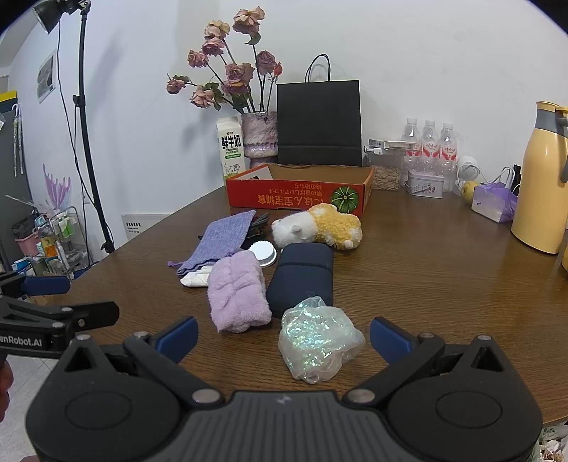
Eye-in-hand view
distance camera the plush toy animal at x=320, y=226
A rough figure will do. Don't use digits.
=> Thirty-nine centimetres
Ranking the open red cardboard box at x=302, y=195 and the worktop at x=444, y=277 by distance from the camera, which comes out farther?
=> The open red cardboard box
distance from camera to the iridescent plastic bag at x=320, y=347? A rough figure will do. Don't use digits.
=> Eighteen centimetres
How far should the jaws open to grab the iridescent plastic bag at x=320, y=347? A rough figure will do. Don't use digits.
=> Six centimetres
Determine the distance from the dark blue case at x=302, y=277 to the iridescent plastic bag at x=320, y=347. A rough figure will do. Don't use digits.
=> Twelve centimetres
